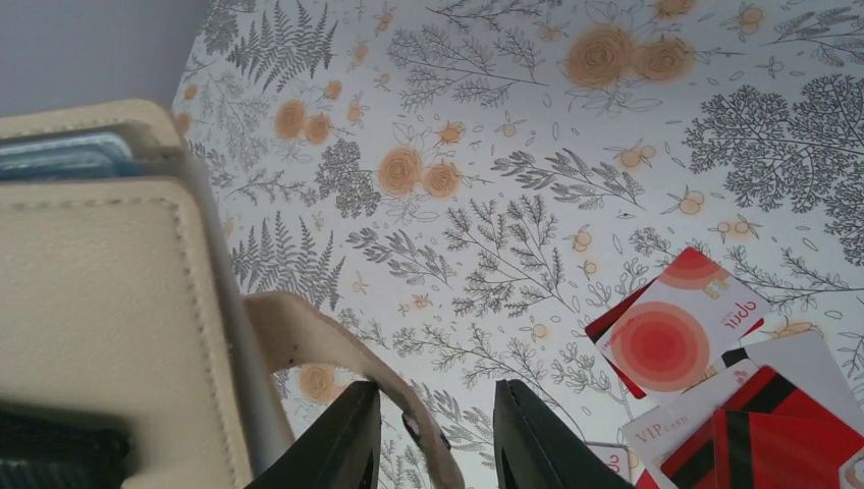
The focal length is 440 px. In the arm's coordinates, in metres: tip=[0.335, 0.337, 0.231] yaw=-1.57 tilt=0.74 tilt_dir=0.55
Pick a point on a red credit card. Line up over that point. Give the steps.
Red credit card: at (769, 396)
Going straight down, the gripper lands at: (590, 349)
Offset right in the picture ~ 0.094 m
Offset up in the picture ~ -0.024 m
Picture right, in the arm's axes = (cos(yaw), sin(yaw)) = (cos(-1.57), sin(-1.57)) = (0.001, -1.000)
Picture up, in the arm's axes = (-sin(yaw), cos(yaw)) = (1.000, 0.001)
Move = offset right * picture right + offset up * picture up = 0.094 * (0.001, -1.000) + (-0.024) * (1.000, 0.001) = (-0.024, -0.094) m
Target = tip + move = (0.335, 0.337) + (-0.024, -0.094) = (0.311, 0.243) m
Distance to move = sqrt((-0.024)**2 + (-0.094)**2) = 0.097 m
Lined up to begin with (within 0.02 m)? 0.097 >= 0.02, so no
